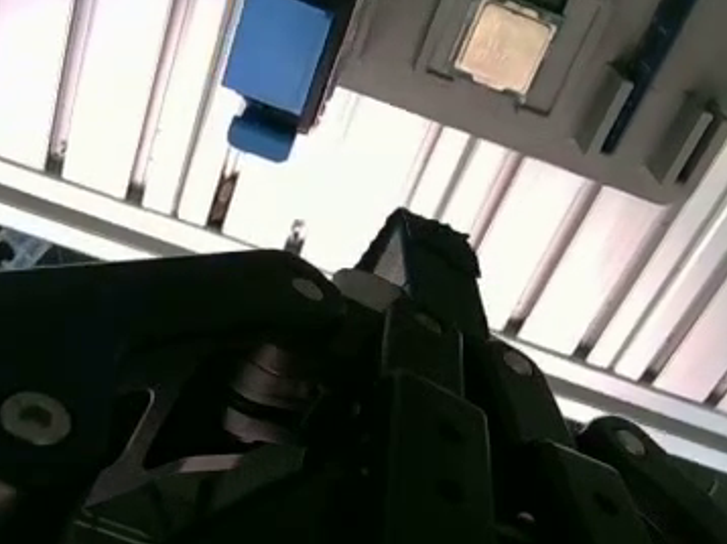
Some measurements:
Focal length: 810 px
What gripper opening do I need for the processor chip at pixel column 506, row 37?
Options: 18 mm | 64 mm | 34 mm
34 mm
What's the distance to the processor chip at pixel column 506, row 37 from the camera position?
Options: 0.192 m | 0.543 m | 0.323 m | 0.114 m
0.323 m
